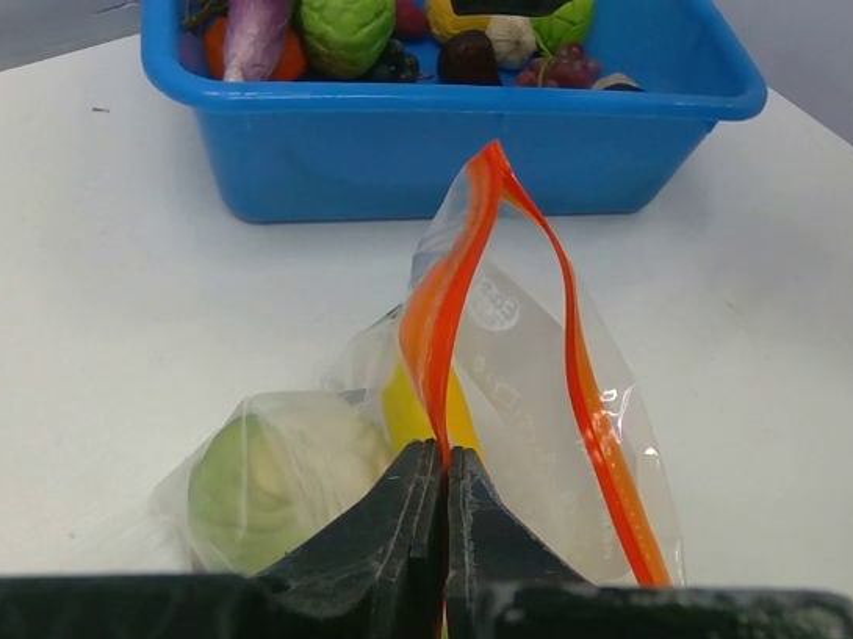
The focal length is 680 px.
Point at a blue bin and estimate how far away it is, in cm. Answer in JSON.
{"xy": [329, 152], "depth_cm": 40.8}
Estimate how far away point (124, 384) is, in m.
0.385
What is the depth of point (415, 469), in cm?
12.5
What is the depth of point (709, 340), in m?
0.496
